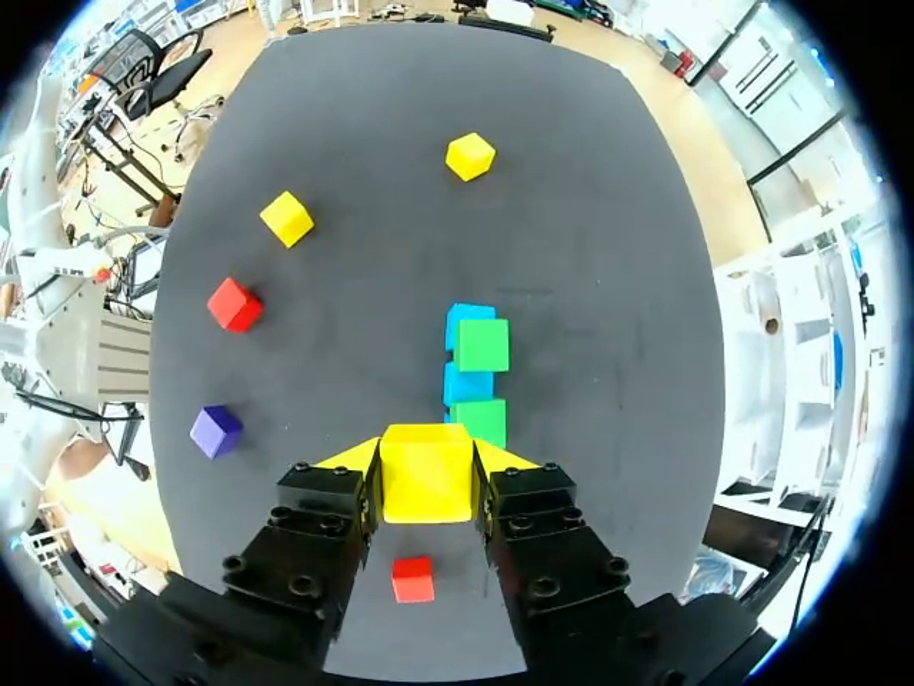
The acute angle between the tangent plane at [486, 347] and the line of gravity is 89 degrees.
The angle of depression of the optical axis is 79 degrees.
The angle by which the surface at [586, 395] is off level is 0 degrees.
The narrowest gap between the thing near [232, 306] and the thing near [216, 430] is 6.3 cm.
